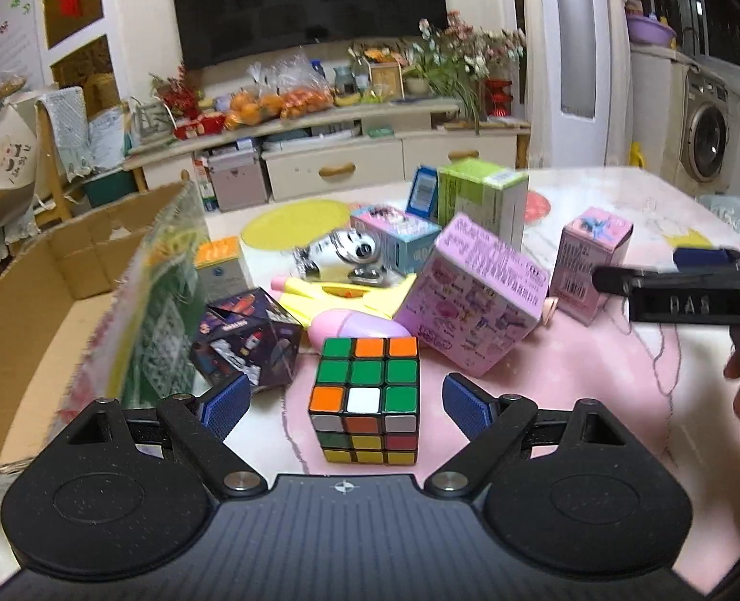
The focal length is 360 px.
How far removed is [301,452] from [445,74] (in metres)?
1.523

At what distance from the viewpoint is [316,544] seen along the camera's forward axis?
0.046 m

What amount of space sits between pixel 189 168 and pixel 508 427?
5.257ft

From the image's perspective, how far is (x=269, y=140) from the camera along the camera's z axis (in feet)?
4.239

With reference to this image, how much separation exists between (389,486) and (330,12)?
1634 mm

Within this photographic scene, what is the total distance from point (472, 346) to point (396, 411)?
78 millimetres

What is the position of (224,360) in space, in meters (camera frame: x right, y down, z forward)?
(-0.083, 0.035, 0.191)

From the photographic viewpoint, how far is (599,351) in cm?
21.9

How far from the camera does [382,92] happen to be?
1.296 meters

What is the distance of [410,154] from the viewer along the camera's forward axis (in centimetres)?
123.8

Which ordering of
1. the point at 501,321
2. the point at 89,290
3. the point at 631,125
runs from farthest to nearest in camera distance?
the point at 631,125
the point at 89,290
the point at 501,321

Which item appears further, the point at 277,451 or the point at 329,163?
the point at 329,163

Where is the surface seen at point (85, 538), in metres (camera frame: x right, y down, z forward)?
(-0.047, 0.041, 0.035)

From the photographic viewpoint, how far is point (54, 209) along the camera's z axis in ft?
3.431

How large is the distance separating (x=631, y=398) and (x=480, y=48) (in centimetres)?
153.0

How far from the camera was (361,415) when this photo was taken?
15.1 cm

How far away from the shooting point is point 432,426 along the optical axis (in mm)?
194

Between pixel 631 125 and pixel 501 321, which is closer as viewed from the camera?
pixel 501 321

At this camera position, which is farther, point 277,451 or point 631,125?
point 631,125

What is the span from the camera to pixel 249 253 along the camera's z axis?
0.399 metres

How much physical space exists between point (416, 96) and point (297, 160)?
1.917ft

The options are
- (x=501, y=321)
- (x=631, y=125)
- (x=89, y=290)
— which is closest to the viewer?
(x=501, y=321)

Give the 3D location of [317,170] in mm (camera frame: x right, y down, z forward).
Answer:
(-195, -489, 1280)
